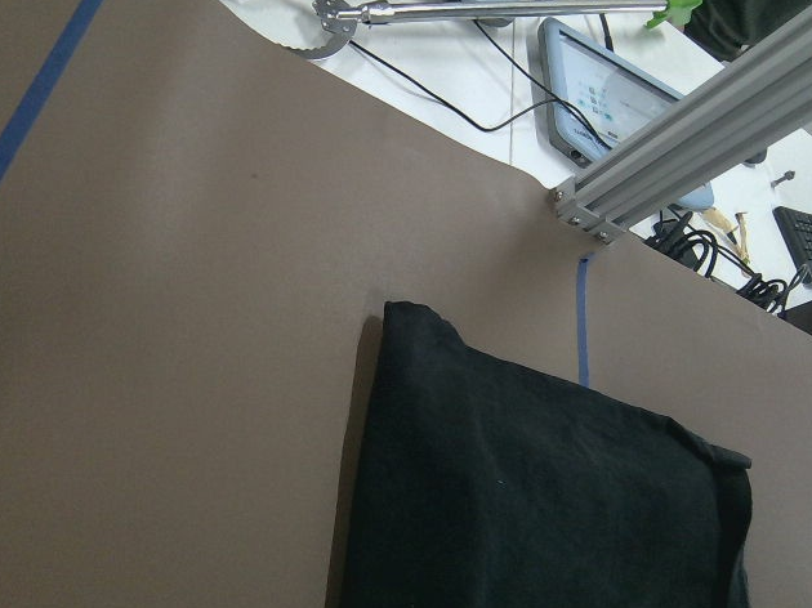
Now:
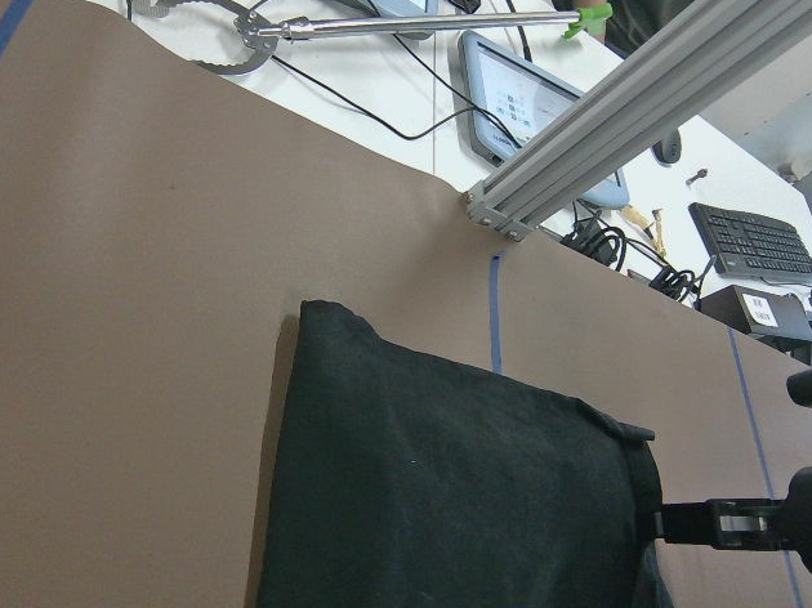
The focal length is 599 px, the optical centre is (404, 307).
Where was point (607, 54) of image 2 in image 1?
[691, 47]
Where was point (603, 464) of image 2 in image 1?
[696, 490]
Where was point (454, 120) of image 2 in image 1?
[532, 112]
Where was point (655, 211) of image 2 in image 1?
[739, 215]
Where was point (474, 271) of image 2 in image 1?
[562, 274]
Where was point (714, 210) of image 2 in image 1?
[801, 215]
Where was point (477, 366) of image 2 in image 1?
[565, 378]
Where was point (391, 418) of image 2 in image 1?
[477, 432]
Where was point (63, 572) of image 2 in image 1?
[138, 589]
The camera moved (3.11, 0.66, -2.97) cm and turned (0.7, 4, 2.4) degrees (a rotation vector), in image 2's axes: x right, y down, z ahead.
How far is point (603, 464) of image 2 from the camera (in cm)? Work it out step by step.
In image 1: (696, 490)
Lens distortion: small
With the camera's turn undone = (696, 490) rotated by (-0.7, -4, -2.4) degrees = (654, 481)
Shift in x = 654 − 603 = 51 px
Pixels from centre = 654 − 404 = 250 px
Depth = (focal length × move right − pixels from centre × move ahead) ÷ shift = (599 × 3.11 − 250 × (-2.97)) ÷ 51 = (1862.89 − (-742.5)) ÷ 51 = 2605.39 ÷ 51 = 51.1 cm
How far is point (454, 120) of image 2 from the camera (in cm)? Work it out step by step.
In image 1: (532, 112)
Lens distortion: small
With the camera's turn undone = (532, 112) rotated by (-0.7, -4, -2.4) degrees = (480, 118)
Shift in x = 480 − 454 = 26 px
Pixels from centre = 480 − 404 = 76 px
Depth = (focal length × move right − pixels from centre × move ahead) ÷ shift = (599 × 3.11 − 76 × (-2.97)) ÷ 26 = (1862.89 − (-225.72)) ÷ 26 = 2088.61 ÷ 26 = 80.3 cm
